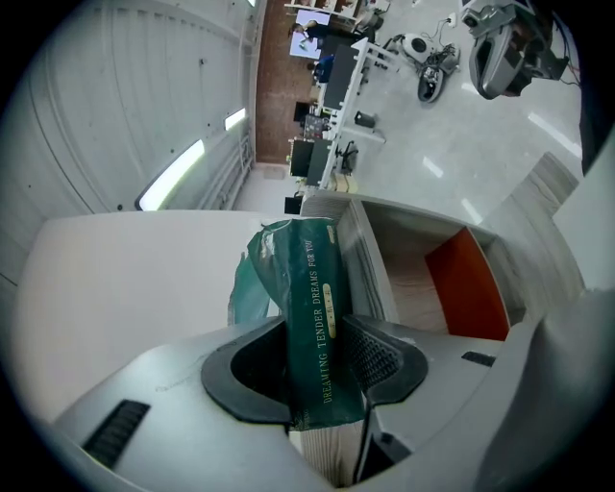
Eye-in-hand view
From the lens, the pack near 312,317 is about 8 cm away.
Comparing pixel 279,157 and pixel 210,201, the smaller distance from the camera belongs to pixel 210,201.
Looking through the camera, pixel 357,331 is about 7 cm away.
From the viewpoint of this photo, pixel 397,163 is 165 cm away.
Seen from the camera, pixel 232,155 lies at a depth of 300 cm.
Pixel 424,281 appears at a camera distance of 27 cm.
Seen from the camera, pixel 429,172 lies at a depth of 120 cm.
